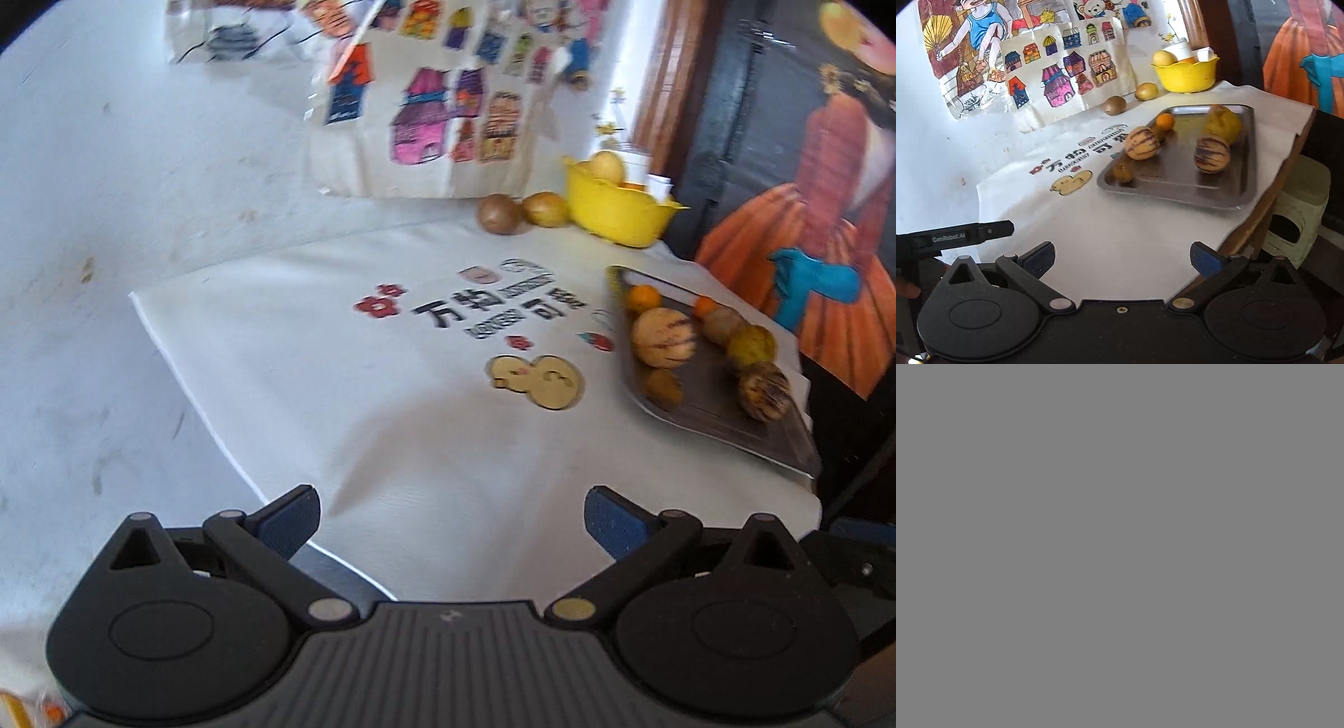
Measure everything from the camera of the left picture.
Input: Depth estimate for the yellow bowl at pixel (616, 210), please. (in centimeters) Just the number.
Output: 53.9
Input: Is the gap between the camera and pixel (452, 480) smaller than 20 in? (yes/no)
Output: yes
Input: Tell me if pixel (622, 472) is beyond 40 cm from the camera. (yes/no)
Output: no
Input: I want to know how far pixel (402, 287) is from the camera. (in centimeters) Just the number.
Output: 33.1
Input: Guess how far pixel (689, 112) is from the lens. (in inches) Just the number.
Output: 25.9
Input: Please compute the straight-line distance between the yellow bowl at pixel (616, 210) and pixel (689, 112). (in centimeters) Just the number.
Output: 46.8
